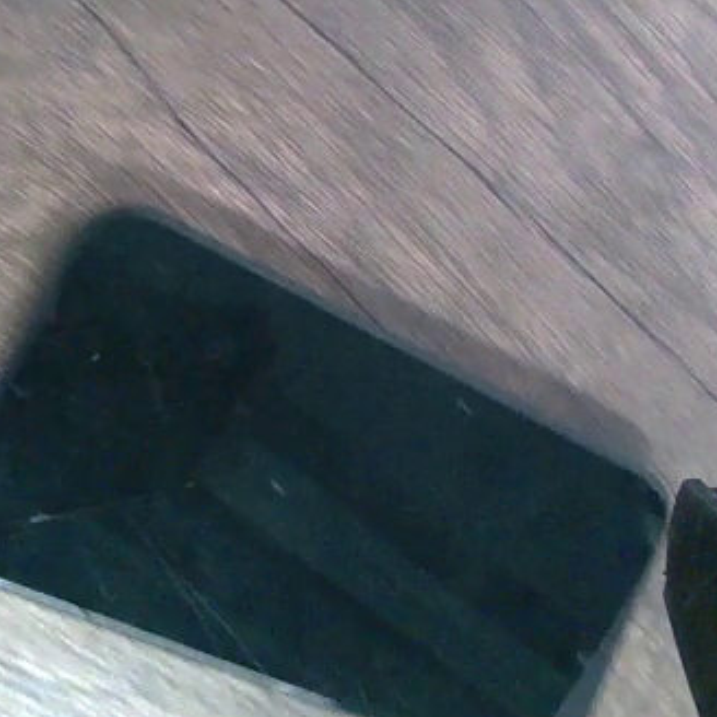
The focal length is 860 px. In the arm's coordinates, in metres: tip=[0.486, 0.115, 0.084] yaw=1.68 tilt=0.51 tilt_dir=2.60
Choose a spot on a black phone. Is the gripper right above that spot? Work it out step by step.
Black phone: pixel (206, 464)
Where the gripper would land: (152, 409)
Error right in the image ≈ 0.011 m
Error up in the image ≈ -0.011 m
Image right, in the arm's axes = (cos(yaw), sin(yaw)) = (cos(1.68), sin(1.68)) = (-0.109, 0.994)
Image up, in the arm's axes = (-sin(yaw), cos(yaw)) = (-0.994, -0.109)
Move = error right · image right + error up · image up = 0.011 · (-0.109, 0.994) + (-0.011) · (-0.994, -0.109) = (0.010, 0.012) m
New position = tip + move = (0.486, 0.115) + (0.010, 0.012) = (0.496, 0.127) m
Distance to move = √(0.010² + 0.012²) = 0.016 m
Lined up (within 0.02 m)? 0.016 < 0.02, so yes
